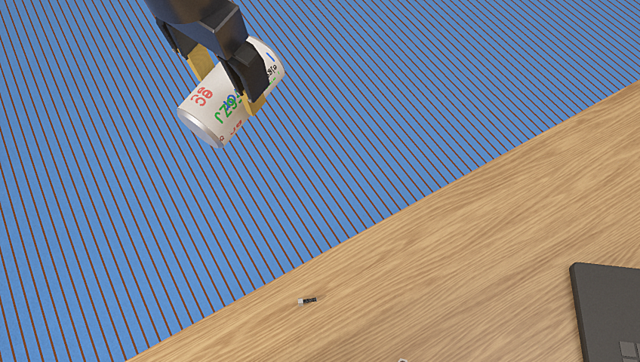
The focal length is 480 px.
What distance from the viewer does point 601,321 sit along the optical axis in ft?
1.87

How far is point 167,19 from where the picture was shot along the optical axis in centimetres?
38.7

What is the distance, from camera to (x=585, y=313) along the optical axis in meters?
0.58

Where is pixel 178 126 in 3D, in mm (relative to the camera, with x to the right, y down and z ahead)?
(-457, -177, 1558)

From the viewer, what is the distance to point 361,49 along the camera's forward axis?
174.0cm

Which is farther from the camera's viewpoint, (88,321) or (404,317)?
(88,321)

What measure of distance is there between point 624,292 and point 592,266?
45mm

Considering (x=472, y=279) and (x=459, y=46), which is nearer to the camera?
(x=472, y=279)

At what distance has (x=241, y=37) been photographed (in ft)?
1.40

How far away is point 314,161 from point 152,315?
630 millimetres

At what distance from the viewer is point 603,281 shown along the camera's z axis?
1.956 ft

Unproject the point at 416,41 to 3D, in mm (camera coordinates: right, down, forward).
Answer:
(354, -511, 1762)

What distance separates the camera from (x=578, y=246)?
63.4 centimetres

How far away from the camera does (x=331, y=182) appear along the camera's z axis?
56.96 inches

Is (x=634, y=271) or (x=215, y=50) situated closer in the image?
(x=215, y=50)

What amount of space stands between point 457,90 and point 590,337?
1194 mm

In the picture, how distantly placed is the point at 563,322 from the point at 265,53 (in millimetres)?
475

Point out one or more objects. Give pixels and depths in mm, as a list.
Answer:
- can (221, 100): 520 mm
